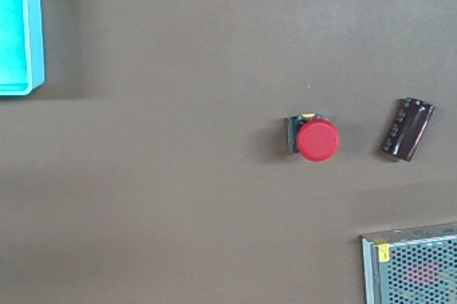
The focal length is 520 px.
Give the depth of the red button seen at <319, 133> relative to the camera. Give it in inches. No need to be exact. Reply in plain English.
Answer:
The red button seen at <319, 133> lies at roughly 19 in from the camera.
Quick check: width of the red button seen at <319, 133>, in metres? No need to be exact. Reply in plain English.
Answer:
The red button seen at <319, 133> has a width of 0.04 m.
